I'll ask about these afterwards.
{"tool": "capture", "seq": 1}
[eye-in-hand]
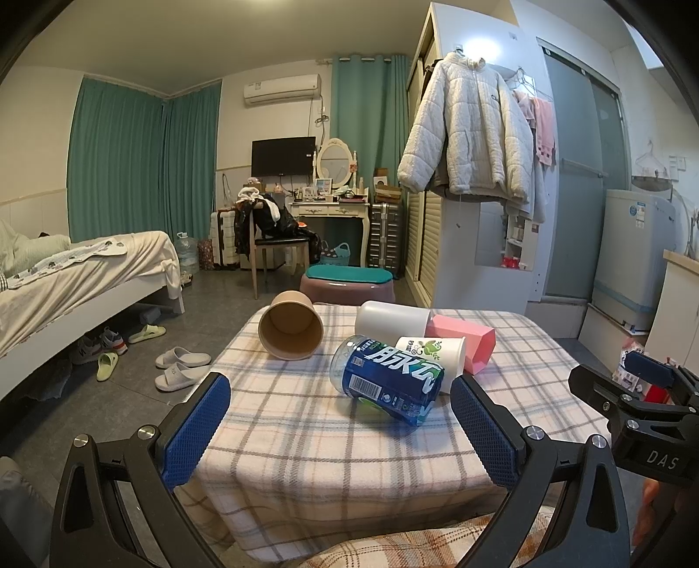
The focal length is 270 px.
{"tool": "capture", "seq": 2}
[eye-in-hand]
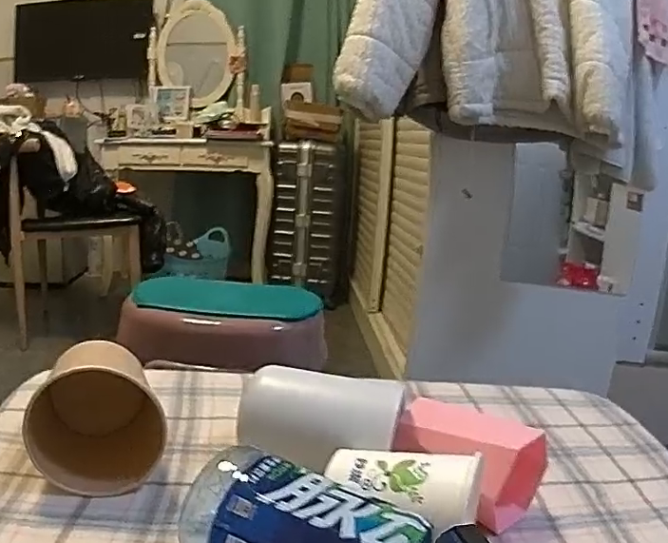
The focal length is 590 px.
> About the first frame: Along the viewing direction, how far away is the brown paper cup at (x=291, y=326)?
about 43.0 cm
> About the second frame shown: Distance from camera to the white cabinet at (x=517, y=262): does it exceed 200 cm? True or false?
false
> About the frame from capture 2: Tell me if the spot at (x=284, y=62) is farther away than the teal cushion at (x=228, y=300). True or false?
true
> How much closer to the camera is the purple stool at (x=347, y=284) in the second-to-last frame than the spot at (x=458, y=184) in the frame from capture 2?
46.9 cm
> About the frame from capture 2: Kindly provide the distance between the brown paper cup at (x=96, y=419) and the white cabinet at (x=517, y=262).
about 130.9 cm
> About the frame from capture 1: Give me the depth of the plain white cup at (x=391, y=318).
about 36.8 cm
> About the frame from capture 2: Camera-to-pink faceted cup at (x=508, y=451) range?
about 32.7 cm
